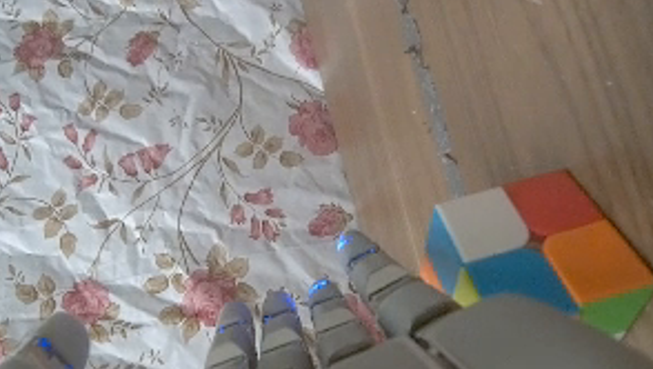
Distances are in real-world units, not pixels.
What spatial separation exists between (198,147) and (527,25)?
1.260 ft

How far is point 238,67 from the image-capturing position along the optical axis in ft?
1.84

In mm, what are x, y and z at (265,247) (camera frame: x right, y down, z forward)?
(-65, 61, 500)

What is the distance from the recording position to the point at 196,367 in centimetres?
45.5

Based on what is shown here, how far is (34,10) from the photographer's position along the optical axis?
1.824ft

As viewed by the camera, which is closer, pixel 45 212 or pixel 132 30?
pixel 45 212

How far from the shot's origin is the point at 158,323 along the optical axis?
18.01 inches

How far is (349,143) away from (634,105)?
338mm

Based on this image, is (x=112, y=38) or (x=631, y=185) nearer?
(x=631, y=185)

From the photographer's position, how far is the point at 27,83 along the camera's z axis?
518 millimetres

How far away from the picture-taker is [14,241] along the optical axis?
1.551ft

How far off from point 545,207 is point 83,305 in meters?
0.43

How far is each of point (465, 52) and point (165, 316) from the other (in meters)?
0.35

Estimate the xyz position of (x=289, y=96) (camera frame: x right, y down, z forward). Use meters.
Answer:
(-0.044, -0.085, 0.558)

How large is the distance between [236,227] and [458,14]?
0.32 meters

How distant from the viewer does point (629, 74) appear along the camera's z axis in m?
0.16

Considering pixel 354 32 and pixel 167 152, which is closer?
pixel 354 32

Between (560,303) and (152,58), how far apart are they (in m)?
0.50

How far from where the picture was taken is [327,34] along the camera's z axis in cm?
48.2

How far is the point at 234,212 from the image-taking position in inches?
19.86

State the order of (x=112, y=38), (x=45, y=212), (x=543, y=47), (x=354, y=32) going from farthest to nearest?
(x=112, y=38) → (x=45, y=212) → (x=354, y=32) → (x=543, y=47)

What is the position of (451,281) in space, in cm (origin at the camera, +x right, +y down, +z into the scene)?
(4.2, 3.1, 17.6)

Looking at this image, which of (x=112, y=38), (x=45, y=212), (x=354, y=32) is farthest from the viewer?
(x=112, y=38)
